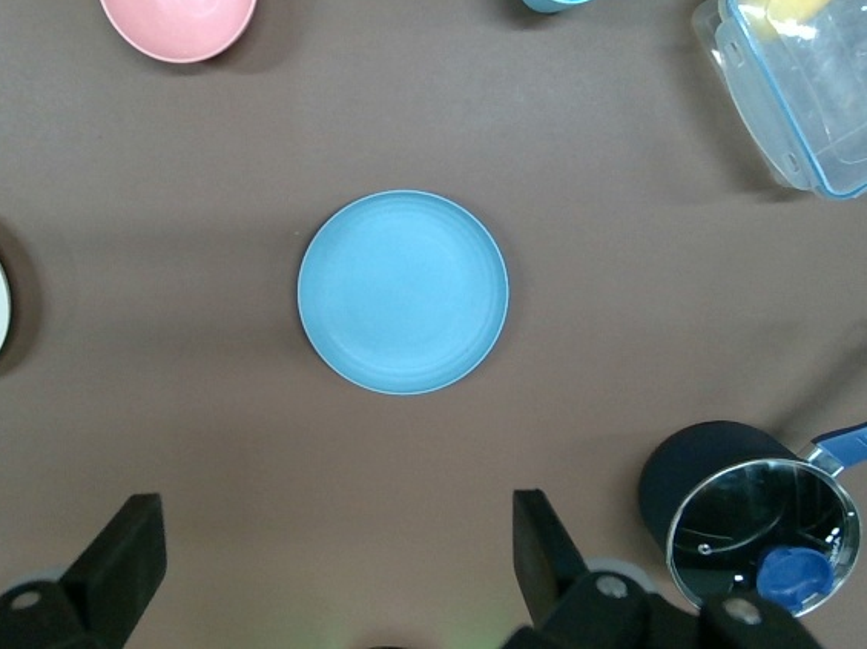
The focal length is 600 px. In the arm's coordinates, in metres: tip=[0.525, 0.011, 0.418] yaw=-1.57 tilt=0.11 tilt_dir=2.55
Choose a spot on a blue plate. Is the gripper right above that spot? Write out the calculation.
Blue plate: pixel (404, 281)
Spot straight below the gripper: (391, 254)
Gap right in the picture ≈ 0.012 m
Gap up in the picture ≈ -0.026 m
Picture right, in the arm's axes = (cos(yaw), sin(yaw)) = (cos(-1.57), sin(-1.57)) = (0.001, -1.000)
Picture up, in the arm's axes = (-sin(yaw), cos(yaw)) = (1.000, 0.001)
Move = gap right × picture right + gap up × picture up = 0.012 × (0.001, -1.000) + (-0.026) × (1.000, 0.001) = (-0.026, -0.012) m
Target = tip + move = (0.525, 0.011) + (-0.026, -0.012) = (0.499, -0.001) m
Distance to move = √((-0.026)² + (-0.012)²) = 0.029 m
Lined up (within 0.02 m)? 0.029 ≥ 0.02, so no
